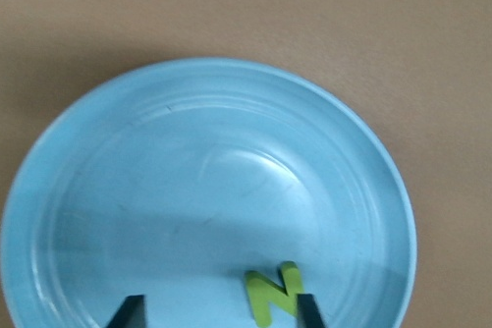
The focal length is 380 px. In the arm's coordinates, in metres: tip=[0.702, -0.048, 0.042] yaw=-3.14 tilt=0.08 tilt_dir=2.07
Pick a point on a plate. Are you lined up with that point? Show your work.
Plate: pixel (174, 191)
Where the gripper would land: (220, 270)
Error right in the image: about -0.023 m
Error up in the image: about 0.043 m
Image right, in the arm's axes = (cos(yaw), sin(yaw)) = (cos(-3.14), sin(-3.14)) = (-1.000, -0.002)
Image up, in the arm's axes = (-sin(yaw), cos(yaw)) = (0.002, -1.000)
Move = error right * image right + error up * image up = -0.023 * (-1.000, -0.002) + 0.043 * (0.002, -1.000) = (0.023, -0.043) m
New position = tip + move = (0.702, -0.048) + (0.023, -0.043) = (0.725, -0.091) m
Distance to move = sqrt(0.023^2 + (-0.043)^2) = 0.049 m
Lined up (within 0.02 m)? 0.049 >= 0.02, so no
